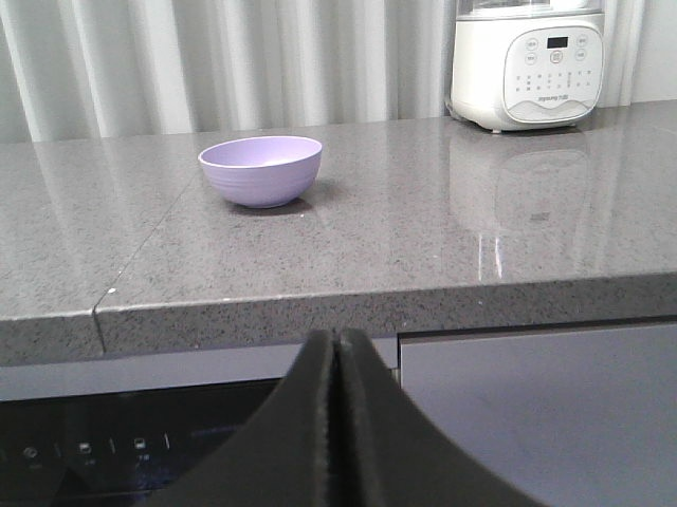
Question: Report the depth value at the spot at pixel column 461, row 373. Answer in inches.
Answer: approx. 16.7 in

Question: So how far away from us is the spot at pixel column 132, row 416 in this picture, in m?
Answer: approx. 0.444 m

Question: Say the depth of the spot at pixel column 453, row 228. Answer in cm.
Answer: approx. 48.6 cm

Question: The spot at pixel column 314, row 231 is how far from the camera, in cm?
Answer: approx. 49.6 cm

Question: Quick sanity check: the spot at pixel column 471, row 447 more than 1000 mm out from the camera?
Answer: nope

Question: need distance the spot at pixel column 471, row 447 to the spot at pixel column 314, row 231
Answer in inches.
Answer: approx. 9.5 in

